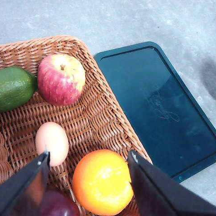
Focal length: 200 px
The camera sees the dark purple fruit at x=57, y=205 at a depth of 21.8 cm.
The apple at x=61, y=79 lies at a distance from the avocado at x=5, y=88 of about 7.4 cm.
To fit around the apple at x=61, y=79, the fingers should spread 6.8 cm.
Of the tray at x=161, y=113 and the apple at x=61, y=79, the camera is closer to the apple.
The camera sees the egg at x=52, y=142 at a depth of 26.4 cm.
